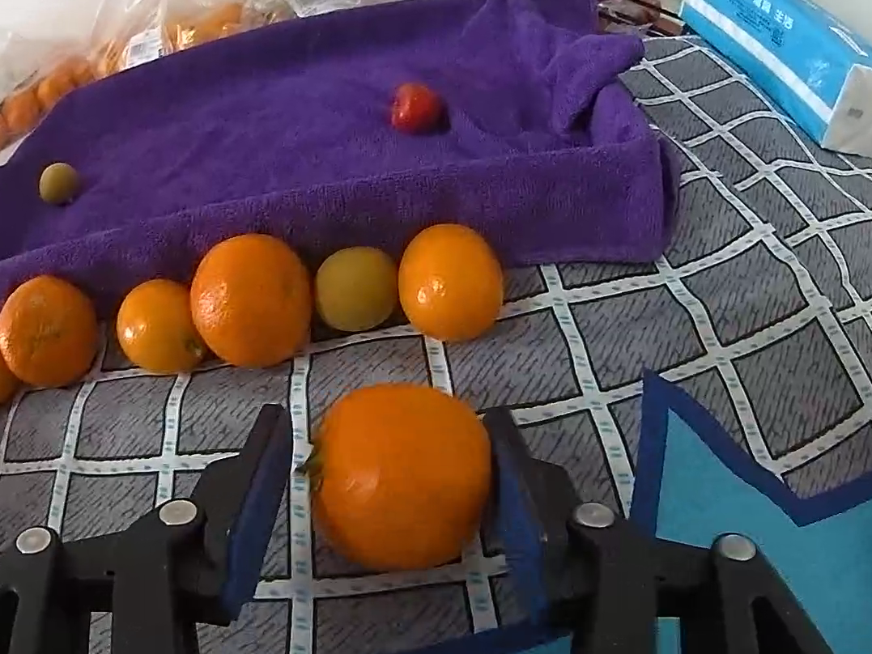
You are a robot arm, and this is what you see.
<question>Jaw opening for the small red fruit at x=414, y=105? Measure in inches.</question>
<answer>1.0 in</answer>
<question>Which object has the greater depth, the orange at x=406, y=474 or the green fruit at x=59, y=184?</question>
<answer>the green fruit</answer>
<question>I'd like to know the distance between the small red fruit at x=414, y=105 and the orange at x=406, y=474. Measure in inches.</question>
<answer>6.7 in</answer>
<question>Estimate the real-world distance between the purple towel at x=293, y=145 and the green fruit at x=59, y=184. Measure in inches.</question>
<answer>5.6 in</answer>
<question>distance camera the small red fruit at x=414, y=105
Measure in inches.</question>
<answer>8.3 in</answer>
